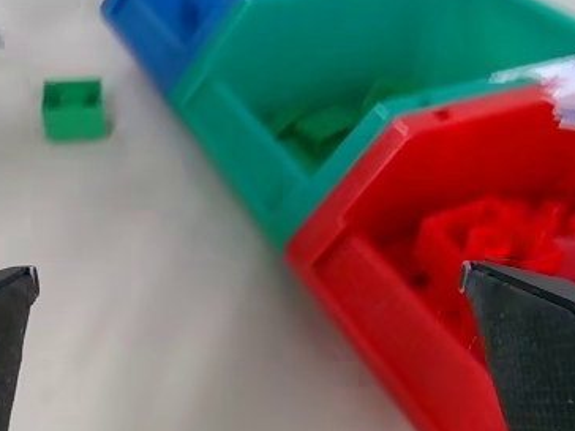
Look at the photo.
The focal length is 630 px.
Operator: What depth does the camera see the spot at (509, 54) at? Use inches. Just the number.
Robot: 12.8
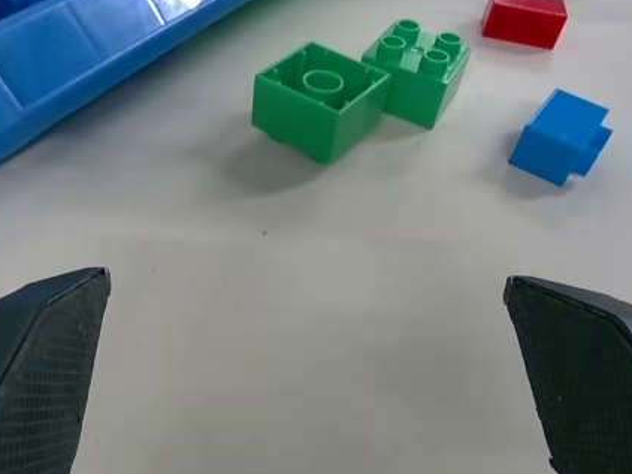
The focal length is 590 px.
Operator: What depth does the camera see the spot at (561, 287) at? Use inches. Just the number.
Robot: 3.7
